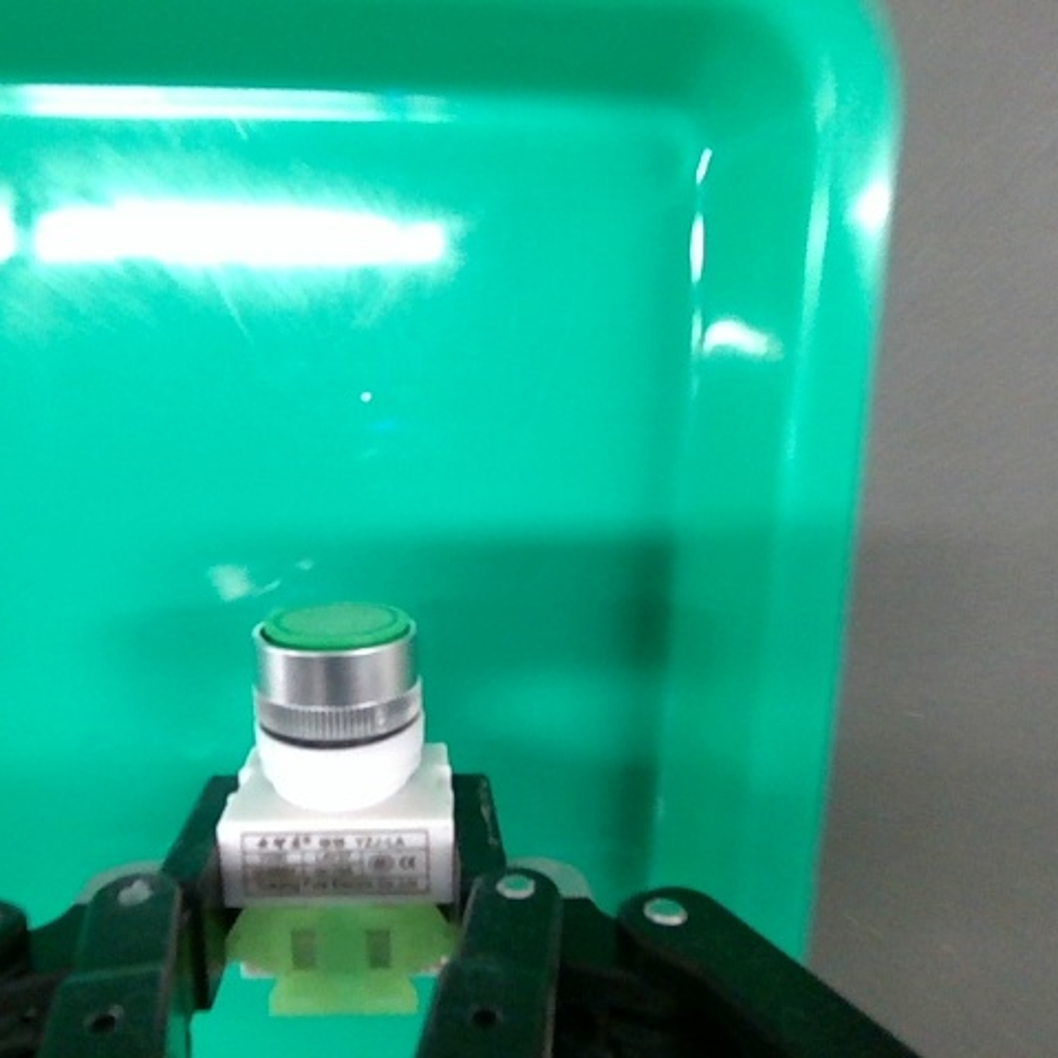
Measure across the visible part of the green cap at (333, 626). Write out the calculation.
Physical size ≈ 2.5 cm
Edge pixels: (263, 632), (410, 621)
Apparent size = sqrt((410 - 263)^2 + (632 - 621)^2) = 147 px
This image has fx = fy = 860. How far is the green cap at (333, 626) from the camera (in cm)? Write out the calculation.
Distance = focal length * physical size / apparent size = 860 * 2.5 / 147 = 14.6 cm
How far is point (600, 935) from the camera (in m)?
0.114
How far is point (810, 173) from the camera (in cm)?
15.3
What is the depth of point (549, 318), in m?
0.184
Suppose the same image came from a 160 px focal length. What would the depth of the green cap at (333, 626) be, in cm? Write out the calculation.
Distance = focal length * physical size / apparent size = 160 * 2.5 / 147 = 2.7 cm
